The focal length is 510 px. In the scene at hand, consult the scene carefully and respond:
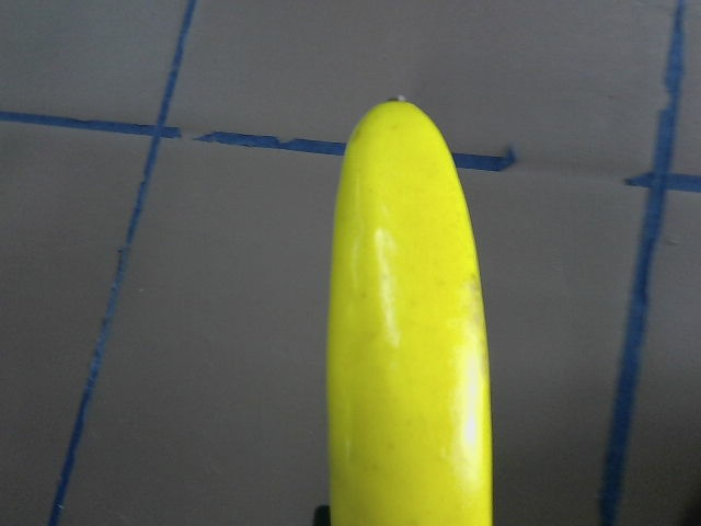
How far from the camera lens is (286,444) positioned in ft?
1.193

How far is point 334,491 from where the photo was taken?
11.8 centimetres

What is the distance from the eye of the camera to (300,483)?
1.164 feet

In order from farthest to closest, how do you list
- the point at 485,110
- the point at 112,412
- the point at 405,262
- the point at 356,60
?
the point at 112,412, the point at 356,60, the point at 485,110, the point at 405,262

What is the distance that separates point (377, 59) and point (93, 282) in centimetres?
31.2

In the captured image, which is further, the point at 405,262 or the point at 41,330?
the point at 41,330

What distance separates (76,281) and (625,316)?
1.461ft

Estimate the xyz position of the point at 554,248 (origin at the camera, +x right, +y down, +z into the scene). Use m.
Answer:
(0.129, -0.008, 0.321)

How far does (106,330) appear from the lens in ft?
1.444

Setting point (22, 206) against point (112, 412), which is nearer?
point (112, 412)

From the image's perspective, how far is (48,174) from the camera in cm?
49.9

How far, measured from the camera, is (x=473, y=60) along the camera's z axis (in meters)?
0.362

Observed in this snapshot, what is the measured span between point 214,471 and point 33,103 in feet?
1.383

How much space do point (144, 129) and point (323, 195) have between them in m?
0.199

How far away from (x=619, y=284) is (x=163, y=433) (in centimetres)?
34.7

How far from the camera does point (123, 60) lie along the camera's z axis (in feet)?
1.605

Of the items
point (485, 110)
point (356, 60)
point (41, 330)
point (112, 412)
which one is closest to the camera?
point (485, 110)

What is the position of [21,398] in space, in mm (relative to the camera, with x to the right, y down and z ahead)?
(-302, 125, 461)

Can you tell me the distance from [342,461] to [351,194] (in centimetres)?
6.8

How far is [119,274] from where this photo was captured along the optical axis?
445 mm

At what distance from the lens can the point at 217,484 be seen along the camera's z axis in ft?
1.237

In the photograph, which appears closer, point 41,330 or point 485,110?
point 485,110

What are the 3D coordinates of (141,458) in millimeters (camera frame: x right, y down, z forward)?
(-168, 158, 405)
